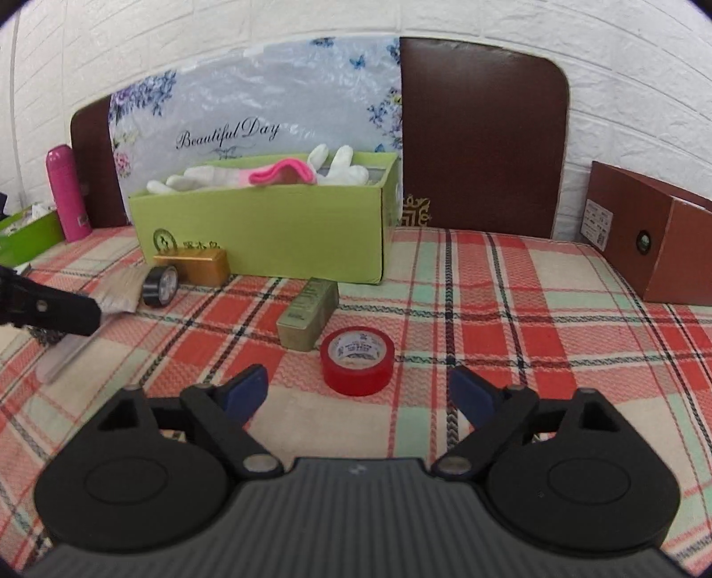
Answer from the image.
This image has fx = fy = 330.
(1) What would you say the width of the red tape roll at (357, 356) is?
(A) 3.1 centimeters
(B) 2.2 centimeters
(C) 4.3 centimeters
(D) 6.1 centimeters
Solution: C
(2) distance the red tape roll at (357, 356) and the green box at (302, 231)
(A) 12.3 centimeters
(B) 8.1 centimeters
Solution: A
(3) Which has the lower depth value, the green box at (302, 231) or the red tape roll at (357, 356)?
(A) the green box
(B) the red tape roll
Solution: B
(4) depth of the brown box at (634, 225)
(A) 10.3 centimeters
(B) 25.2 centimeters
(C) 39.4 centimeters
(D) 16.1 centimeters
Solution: B
